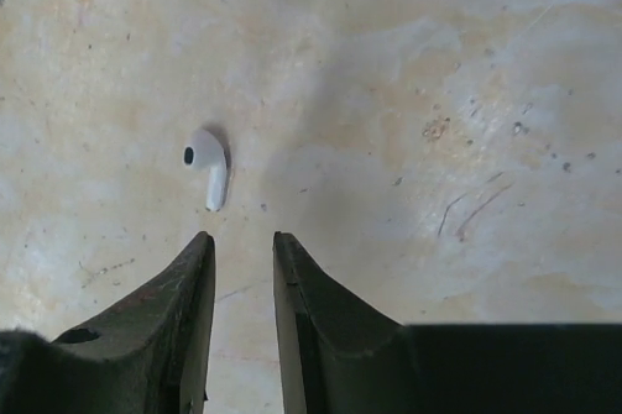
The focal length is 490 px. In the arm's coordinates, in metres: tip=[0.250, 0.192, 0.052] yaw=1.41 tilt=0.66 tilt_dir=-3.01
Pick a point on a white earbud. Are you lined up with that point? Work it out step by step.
White earbud: at (204, 152)
Spot straight below the gripper: (269, 204)
Offset right in the picture ≈ -0.024 m
Offset up in the picture ≈ 0.019 m
Picture right, in the arm's axes = (cos(yaw), sin(yaw)) = (cos(1.41), sin(1.41)) = (0.160, 0.987)
Picture up, in the arm's axes = (-sin(yaw), cos(yaw)) = (-0.987, 0.160)
Move = offset right × picture right + offset up × picture up = -0.024 × (0.160, 0.987) + 0.019 × (-0.987, 0.160) = (-0.023, -0.021) m
Goal = tip + move = (0.250, 0.192) + (-0.023, -0.021) = (0.227, 0.171) m
Distance to move = √((-0.023)² + (-0.021)²) = 0.031 m
Lined up (within 0.02 m)? 0.031 ≥ 0.02, so no
